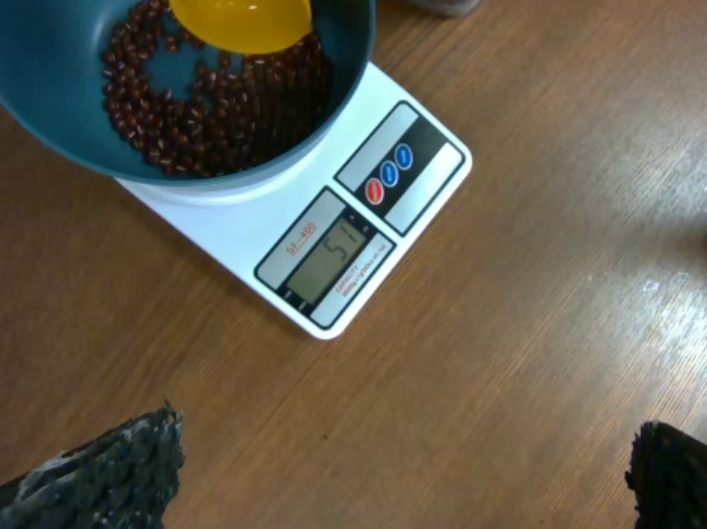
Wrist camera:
Input: For alignment with the bowl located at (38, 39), would you move the gripper left or right? Use a full sentence.
Output: To line up with the bowl, the gripper must shift left.
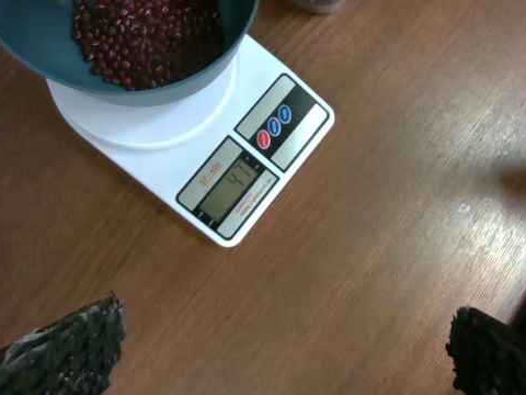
Input: For alignment with the scale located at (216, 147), would you move the gripper left or right? Use a full sentence.
Output: To line up with the scale, the gripper must shift left.
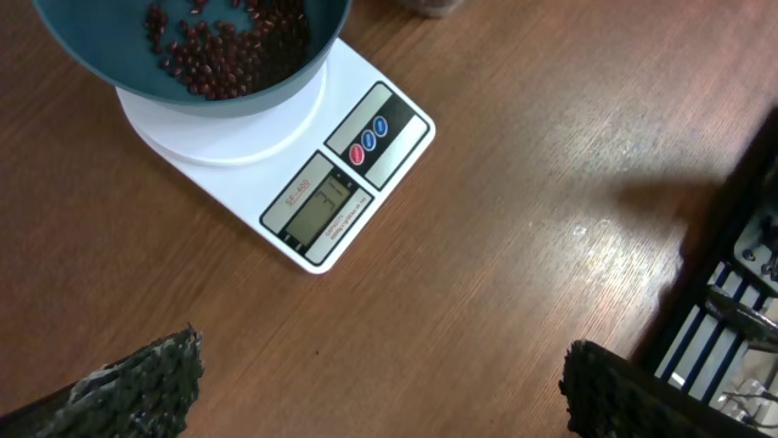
Input: For alignment with the scale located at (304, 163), would you move the gripper left or right? Use a full sentence.
Output: To line up with the scale, the gripper must shift left.
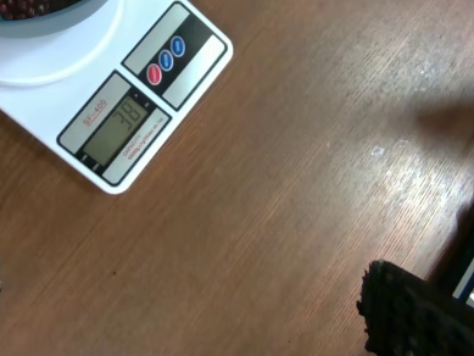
Input: For alignment with the red button, would you move the gripper left or right? Use a full sentence.
Output: To line up with the red button, the gripper must shift left.
